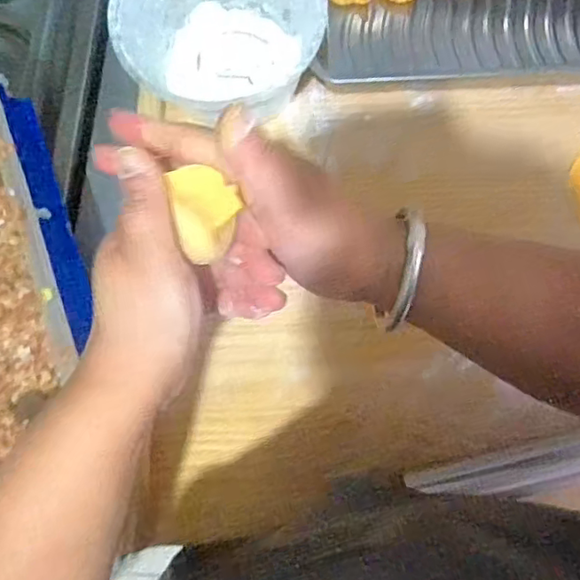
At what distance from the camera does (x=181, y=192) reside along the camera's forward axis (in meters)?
0.261

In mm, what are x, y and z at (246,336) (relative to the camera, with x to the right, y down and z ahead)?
(-35, 37, 468)

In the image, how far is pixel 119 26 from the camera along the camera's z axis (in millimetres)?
442

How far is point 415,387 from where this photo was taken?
0.455 m

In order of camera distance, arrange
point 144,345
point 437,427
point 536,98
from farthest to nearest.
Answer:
point 536,98, point 437,427, point 144,345

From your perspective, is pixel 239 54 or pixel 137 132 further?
pixel 239 54

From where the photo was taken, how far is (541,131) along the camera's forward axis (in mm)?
492

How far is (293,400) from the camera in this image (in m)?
0.463

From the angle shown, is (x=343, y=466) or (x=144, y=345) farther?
(x=343, y=466)

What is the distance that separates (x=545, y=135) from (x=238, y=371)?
339mm

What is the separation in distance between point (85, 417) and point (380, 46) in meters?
0.430

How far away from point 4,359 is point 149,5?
0.312 meters

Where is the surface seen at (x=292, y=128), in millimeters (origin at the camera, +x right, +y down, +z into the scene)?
(2, -146, 508)

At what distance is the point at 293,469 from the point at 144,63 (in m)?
0.353

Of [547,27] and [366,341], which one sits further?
[547,27]

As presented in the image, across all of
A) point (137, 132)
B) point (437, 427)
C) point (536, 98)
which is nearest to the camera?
point (137, 132)

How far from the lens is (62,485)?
238 millimetres

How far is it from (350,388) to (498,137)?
0.840 ft

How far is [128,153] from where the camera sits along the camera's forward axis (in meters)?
0.249

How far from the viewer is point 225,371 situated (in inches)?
18.24

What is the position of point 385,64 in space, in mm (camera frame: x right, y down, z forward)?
(89, -210, 514)

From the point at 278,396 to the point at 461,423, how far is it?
0.474ft

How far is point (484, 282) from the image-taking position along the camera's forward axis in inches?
11.17
